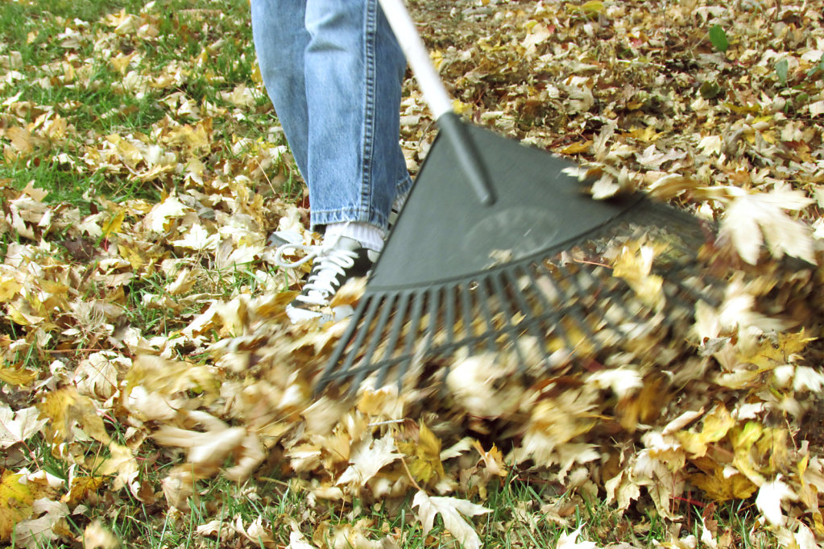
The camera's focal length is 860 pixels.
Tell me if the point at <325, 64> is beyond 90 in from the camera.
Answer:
no
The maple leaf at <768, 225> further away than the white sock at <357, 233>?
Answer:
no
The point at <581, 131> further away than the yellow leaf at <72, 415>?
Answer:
yes
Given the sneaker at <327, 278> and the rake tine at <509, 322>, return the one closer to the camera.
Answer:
the rake tine
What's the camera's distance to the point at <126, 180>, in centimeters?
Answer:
221.4 cm
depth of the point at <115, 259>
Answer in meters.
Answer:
1.866 m
